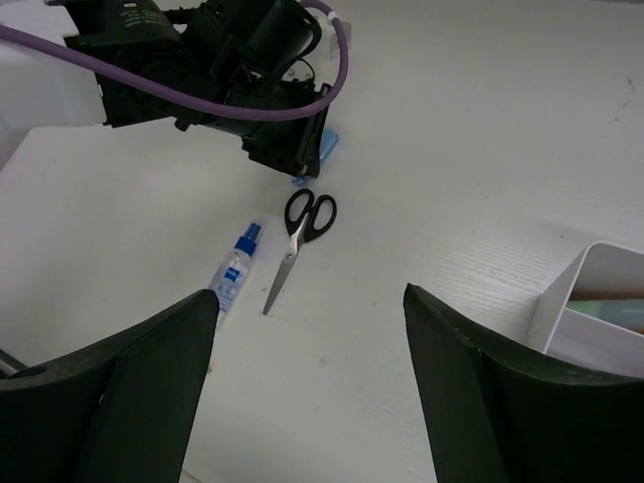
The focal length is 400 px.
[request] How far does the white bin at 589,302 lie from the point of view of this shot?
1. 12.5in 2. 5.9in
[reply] 1
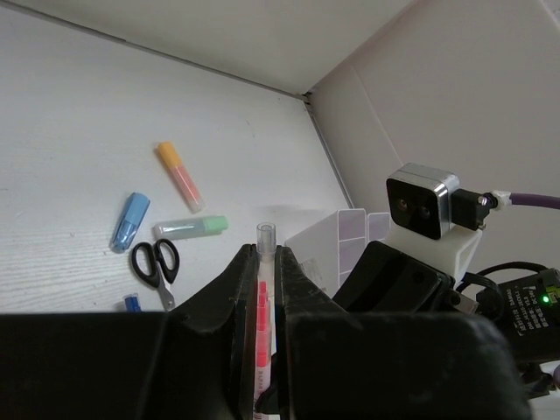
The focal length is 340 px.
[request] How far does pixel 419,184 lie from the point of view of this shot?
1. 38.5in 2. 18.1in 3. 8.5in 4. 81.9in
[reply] 3
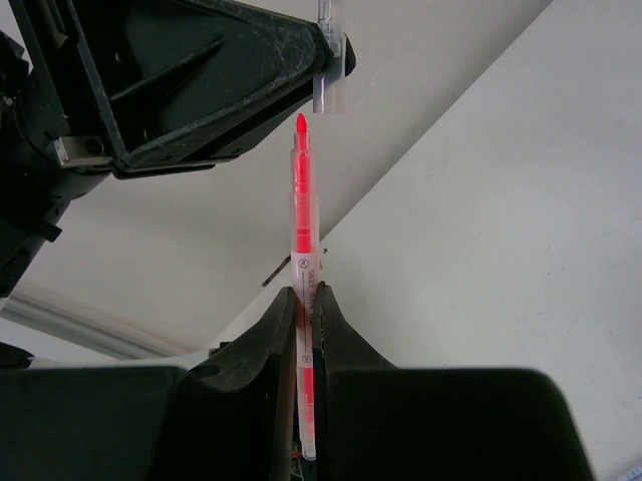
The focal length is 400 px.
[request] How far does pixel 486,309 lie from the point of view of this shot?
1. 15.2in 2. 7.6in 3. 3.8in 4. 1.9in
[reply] 1
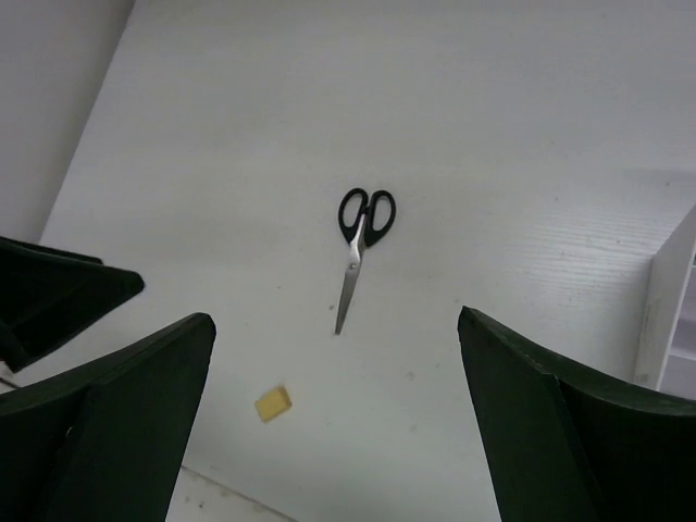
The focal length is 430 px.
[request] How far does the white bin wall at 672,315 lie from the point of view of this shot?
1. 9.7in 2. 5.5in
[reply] 1
